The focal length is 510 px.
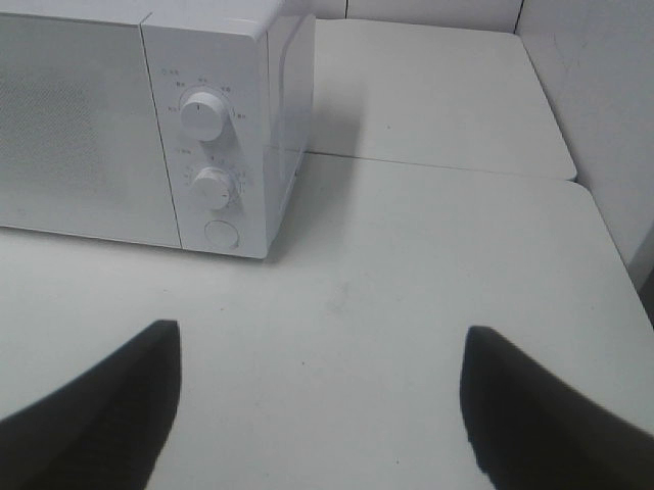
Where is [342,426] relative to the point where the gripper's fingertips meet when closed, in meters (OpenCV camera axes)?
(0.012, 0.127, 0.287)

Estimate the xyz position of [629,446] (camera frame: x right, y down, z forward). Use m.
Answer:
(0.043, 0.031, 0.074)

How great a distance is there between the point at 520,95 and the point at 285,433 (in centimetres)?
70.7

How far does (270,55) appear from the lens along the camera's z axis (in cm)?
43.6

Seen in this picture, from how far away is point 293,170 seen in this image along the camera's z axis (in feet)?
2.043

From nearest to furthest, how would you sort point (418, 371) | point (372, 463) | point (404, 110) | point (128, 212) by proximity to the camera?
point (372, 463) < point (418, 371) < point (128, 212) < point (404, 110)

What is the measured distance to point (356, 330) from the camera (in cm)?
48.2

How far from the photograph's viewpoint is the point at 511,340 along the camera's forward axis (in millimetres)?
481

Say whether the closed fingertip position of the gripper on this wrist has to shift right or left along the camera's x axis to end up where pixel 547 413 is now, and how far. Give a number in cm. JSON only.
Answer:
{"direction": "right", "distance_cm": 3.7}

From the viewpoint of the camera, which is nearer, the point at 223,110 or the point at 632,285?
the point at 223,110

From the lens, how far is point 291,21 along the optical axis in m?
0.509

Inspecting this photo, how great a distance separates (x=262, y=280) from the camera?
20.85 inches

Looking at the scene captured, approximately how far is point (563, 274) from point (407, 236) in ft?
0.558

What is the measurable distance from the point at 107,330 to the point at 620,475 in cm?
47.6

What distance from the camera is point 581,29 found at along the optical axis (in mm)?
766

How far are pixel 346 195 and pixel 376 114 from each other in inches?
8.69

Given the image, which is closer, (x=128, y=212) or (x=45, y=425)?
(x=45, y=425)

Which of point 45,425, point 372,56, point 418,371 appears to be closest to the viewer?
point 45,425

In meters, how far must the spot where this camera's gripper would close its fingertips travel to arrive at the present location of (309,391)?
0.328

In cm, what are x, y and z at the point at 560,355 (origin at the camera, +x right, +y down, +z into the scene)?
(21.2, 11.7, 46.9)

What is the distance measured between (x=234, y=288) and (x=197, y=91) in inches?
7.87

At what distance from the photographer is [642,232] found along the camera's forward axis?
54.6 centimetres

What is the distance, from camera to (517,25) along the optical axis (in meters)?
1.126

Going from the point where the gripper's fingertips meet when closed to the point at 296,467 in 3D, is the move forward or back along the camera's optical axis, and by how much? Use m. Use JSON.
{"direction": "forward", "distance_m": 0.261}

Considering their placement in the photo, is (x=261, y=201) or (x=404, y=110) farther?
(x=404, y=110)

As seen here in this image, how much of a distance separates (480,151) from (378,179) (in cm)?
16.9

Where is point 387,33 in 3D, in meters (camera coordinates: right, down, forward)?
(0.127, -0.408, 1.079)
